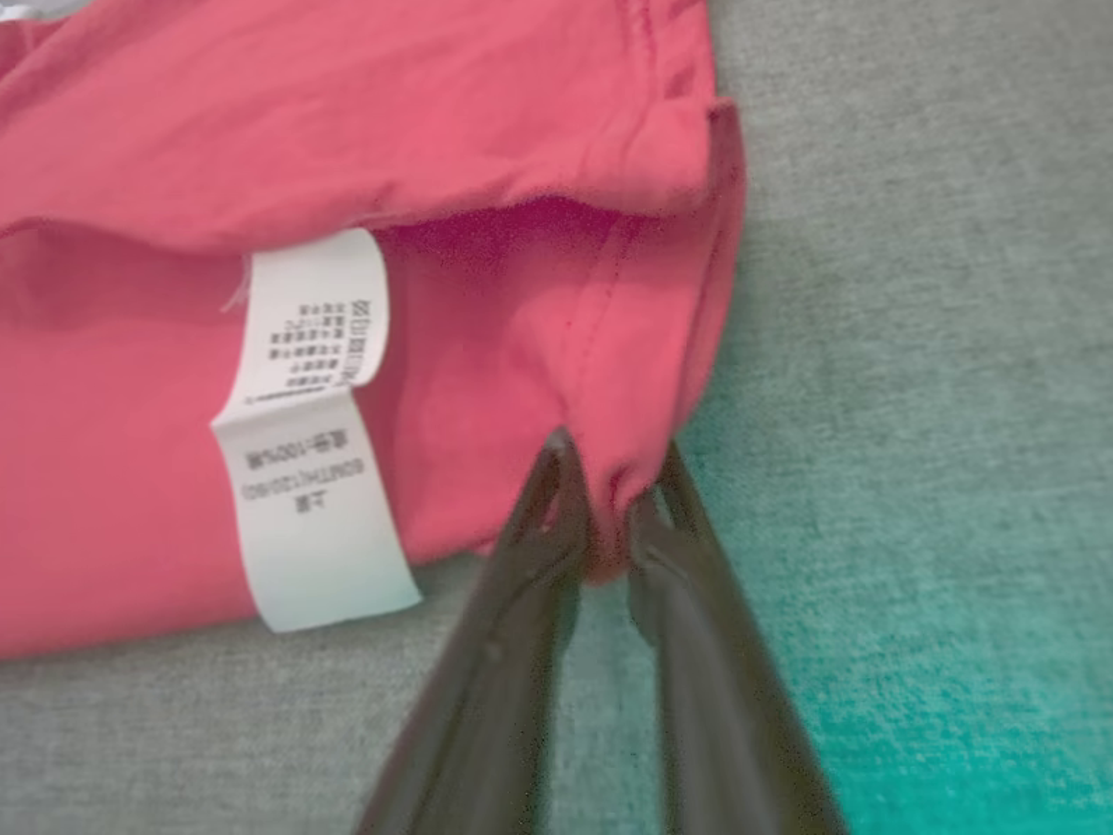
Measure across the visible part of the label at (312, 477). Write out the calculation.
True size ≈ 6.2 cm
Edge pixels: (289, 248), (328, 624)
Size in pixels = √((328 - 289)² + (624 - 248)²) = 378 px
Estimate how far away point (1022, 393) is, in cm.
9.7
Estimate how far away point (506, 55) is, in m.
0.150
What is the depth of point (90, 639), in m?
0.114
